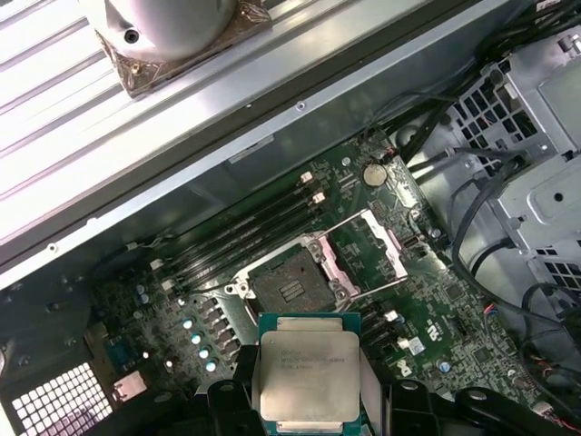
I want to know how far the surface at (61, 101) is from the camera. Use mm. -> About 357 millimeters.
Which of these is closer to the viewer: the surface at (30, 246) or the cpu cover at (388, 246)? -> The surface at (30, 246) is nearer the lens.
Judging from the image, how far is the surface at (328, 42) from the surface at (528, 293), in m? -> The distance is about 0.294 meters.
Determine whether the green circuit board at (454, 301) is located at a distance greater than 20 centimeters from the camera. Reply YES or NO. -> YES
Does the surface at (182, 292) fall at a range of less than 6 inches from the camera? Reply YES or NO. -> NO
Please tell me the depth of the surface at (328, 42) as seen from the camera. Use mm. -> Approximately 355 millimeters.
